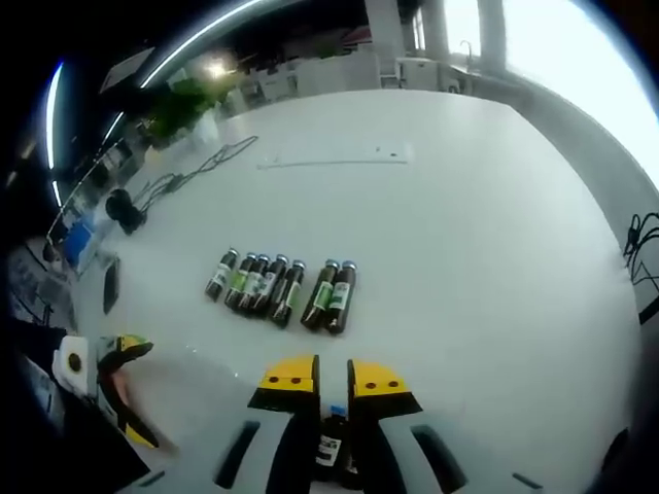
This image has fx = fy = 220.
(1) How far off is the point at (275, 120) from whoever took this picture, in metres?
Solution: 0.596 m.
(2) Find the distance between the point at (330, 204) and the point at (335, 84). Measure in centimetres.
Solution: Somewhere around 96.2 cm.
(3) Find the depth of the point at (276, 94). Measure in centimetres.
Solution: Depth: 304.6 cm.
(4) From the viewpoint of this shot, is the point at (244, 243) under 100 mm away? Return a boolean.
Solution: False
